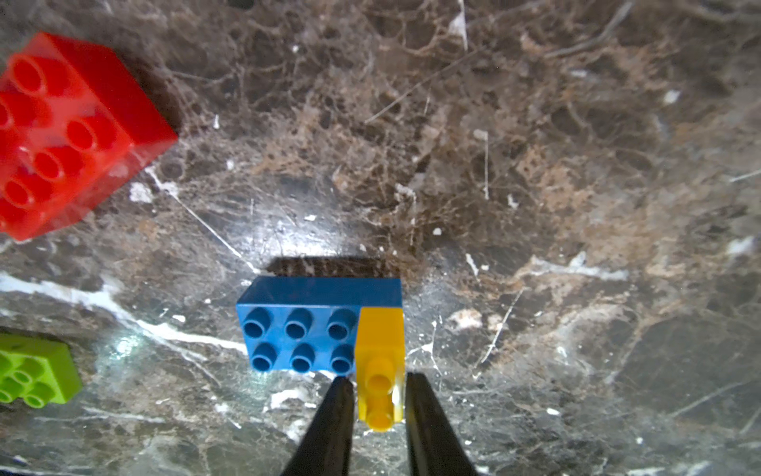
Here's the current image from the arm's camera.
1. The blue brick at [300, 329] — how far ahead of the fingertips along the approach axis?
The forward distance from the fingertips along the approach axis to the blue brick at [300, 329] is 0.015 metres.
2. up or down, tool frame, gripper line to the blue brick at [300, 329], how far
Seen from the wrist camera, the blue brick at [300, 329] sits off the gripper axis vertically, at 0.011 metres up.
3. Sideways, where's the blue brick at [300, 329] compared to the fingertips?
Compared with the fingertips, the blue brick at [300, 329] sits off to the side by 0.032 metres to the left.
